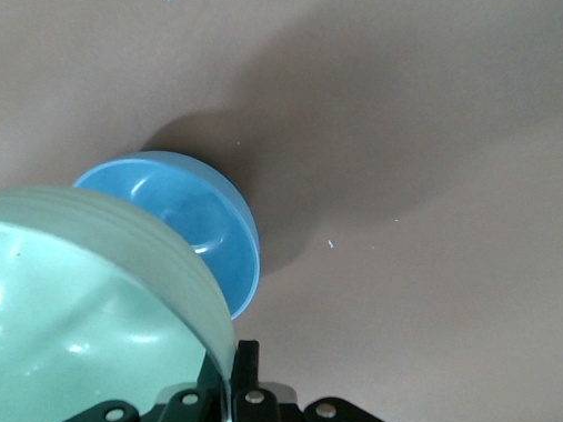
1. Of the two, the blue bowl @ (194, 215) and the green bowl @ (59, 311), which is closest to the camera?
the green bowl
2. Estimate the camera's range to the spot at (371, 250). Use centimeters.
approx. 30.6 cm
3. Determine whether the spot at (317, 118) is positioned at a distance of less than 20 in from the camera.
yep
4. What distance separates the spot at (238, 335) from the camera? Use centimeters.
approx. 36.5 cm
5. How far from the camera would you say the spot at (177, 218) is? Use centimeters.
approx. 29.3 cm
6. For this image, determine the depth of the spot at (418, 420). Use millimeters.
approx. 377 mm
